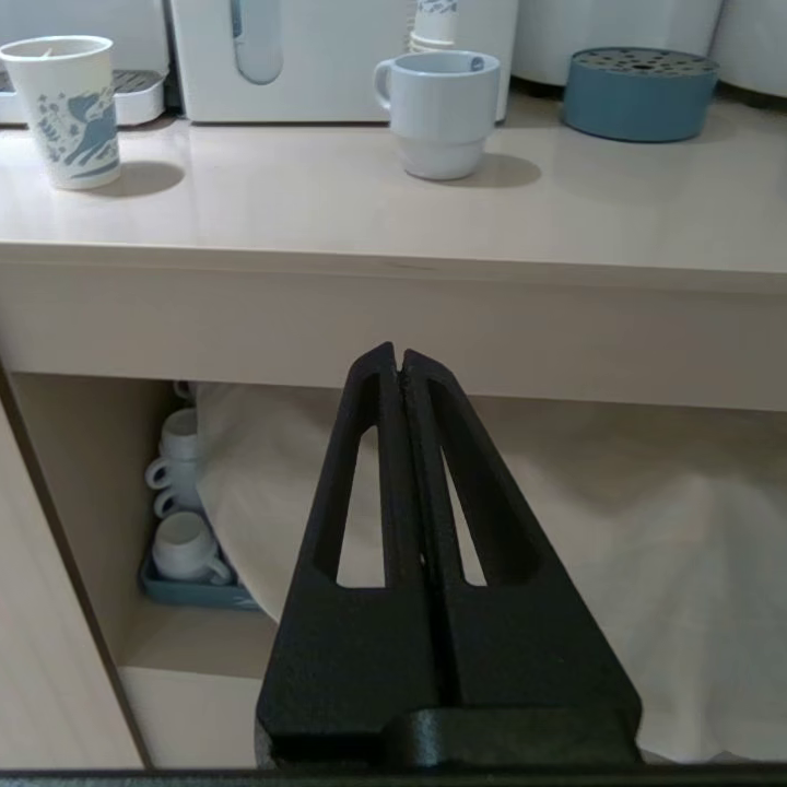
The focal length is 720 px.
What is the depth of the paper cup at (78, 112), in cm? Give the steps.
Physical size ≈ 6.1 cm
Edges: (24, 116), (116, 110)
Size in pixels = √((116 - 24)² + (116 - 110)²) = 92 px
Distance from the camera = focal length · physical size / size in pixels = 720 · 6.1 / 92 = 47.7 cm
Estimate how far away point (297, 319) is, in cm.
46.2
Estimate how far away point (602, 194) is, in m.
0.503
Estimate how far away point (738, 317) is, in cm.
42.8
